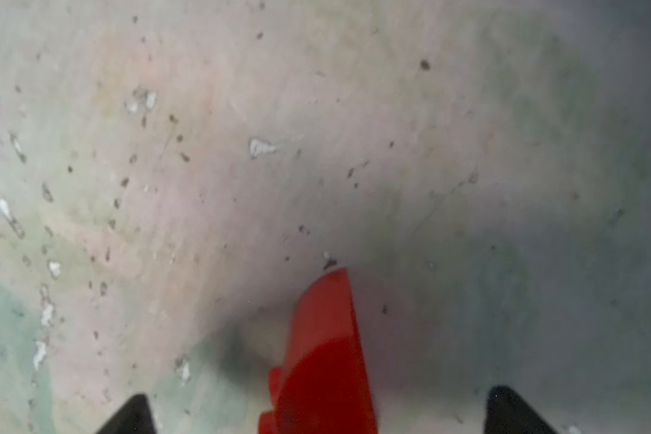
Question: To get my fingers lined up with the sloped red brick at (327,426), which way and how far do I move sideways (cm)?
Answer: 0.3 centimeters right

